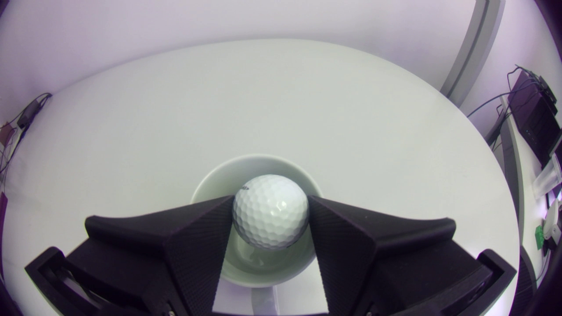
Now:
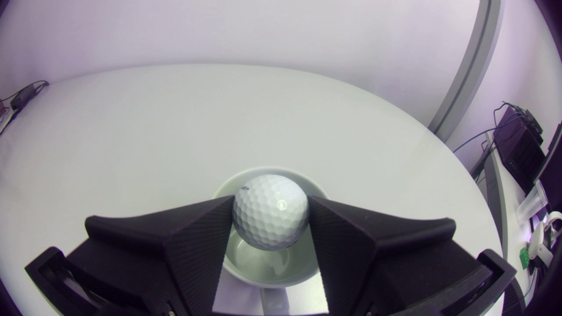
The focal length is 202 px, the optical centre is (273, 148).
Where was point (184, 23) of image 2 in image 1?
[172, 9]
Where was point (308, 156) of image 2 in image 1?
[308, 131]
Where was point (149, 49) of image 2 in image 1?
[143, 41]
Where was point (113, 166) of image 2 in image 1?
[117, 165]
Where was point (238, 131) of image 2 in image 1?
[234, 111]
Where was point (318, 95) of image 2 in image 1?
[319, 64]
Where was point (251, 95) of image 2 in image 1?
[248, 71]
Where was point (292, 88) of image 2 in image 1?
[291, 58]
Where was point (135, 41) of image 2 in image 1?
[127, 35]
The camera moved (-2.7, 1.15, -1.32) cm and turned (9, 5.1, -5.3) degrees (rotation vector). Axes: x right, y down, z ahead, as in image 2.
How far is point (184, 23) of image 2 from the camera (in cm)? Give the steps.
Match in image 1: (172, 9)
Lens distortion: too large to triangulate
Depth ≈ 42.9 cm
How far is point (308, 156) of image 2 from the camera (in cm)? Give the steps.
Match in image 1: (308, 131)
Lens distortion: small
Corrected for the turn = (308, 131) rotated by (-9, -5.1, 5.3) degrees = (290, 165)
Parallax in x = 290 - 308 = -18 px
Pixels from centre = 290 - 273 = 17 px
Depth = (focal length · move right - pixels from centre · move ahead) / parallax = (202 · (-2.7) - 17 · (-1.32)) / (-18) = (-545.4 - (-22.44)) / (-18) = -522.96 / (-18) = 29.1 cm
